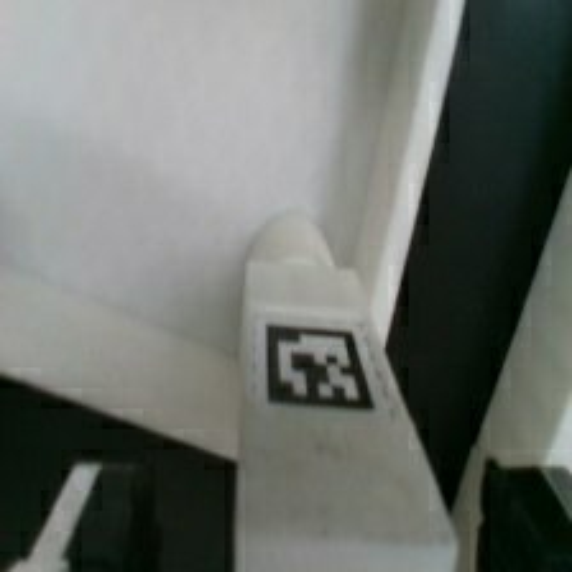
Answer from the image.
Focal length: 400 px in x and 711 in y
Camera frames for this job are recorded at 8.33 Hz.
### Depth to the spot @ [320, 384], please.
7.8 centimeters

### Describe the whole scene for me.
A white part with a rounded tip and a black-and-white square marker reaches into the corner of a white panel with raised edges. The area around the panel is very dark, and blurry dark and pale shapes show at the lower left and lower right.

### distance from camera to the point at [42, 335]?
12.5 centimeters

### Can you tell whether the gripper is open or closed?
It isn't clear, because only blurry bits that may be its fingers show at the lower edges of the photo.

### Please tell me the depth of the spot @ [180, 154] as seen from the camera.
13.5 centimeters

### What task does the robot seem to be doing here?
It seems to be fitting or positioning a white part with a square marker at the corner of a larger white panel.

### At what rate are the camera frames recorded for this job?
8.33 Hz

